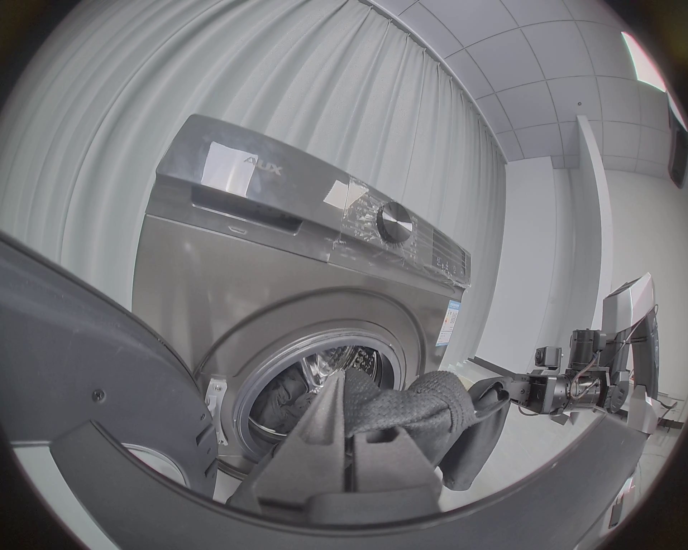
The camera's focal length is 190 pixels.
Question: The point at (358, 310): more than 15 cm from the lens or not?
Answer: Yes

Question: What's the range from the camera to the point at (459, 134)? A rough figure will do.
Answer: 124 cm

Question: From the camera, how far is the point at (210, 125)? A rough figure will do.
Answer: 14 cm

